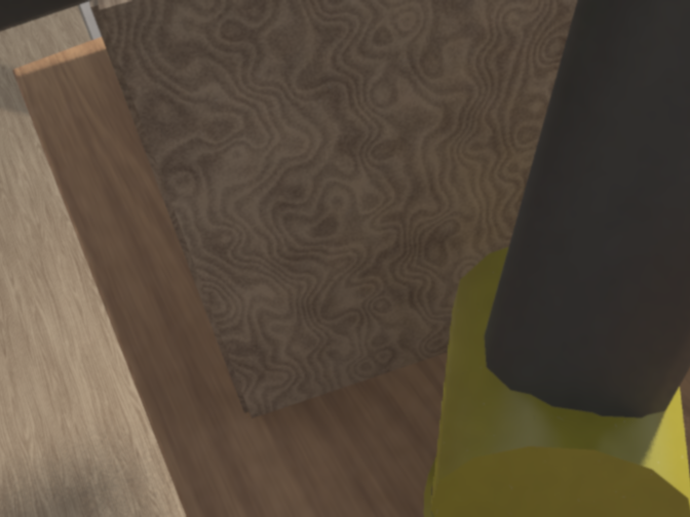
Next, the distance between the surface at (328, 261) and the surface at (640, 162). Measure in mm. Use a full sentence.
A straight line from the surface at (328, 261) to the surface at (640, 162) would be 254 millimeters long.

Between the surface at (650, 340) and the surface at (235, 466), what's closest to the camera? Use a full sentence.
Depth-wise, of the surface at (650, 340) and the surface at (235, 466), the nearer is the surface at (650, 340).

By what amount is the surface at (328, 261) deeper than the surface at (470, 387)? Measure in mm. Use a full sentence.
From the viewpoint, the surface at (328, 261) is farther than the surface at (470, 387) by approximately 123 millimeters.

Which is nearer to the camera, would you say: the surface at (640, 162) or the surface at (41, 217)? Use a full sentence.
The nearer to the camera, of the surface at (640, 162) and the surface at (41, 217), is the surface at (640, 162).

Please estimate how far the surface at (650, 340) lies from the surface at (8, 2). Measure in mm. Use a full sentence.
As the crow flies, the surface at (650, 340) to the surface at (8, 2) is 226 millimeters.

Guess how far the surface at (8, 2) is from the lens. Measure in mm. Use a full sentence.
Measured from the camera, the surface at (8, 2) is 254 millimeters away.

